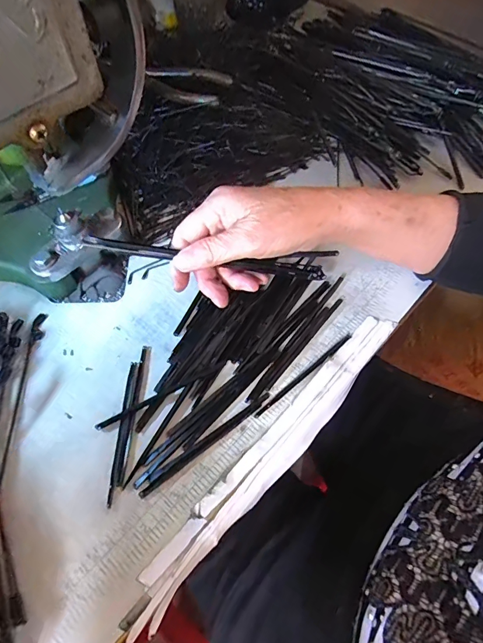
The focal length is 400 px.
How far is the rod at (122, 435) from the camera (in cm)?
27.9
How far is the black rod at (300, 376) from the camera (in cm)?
30.0
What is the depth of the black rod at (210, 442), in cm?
27.7
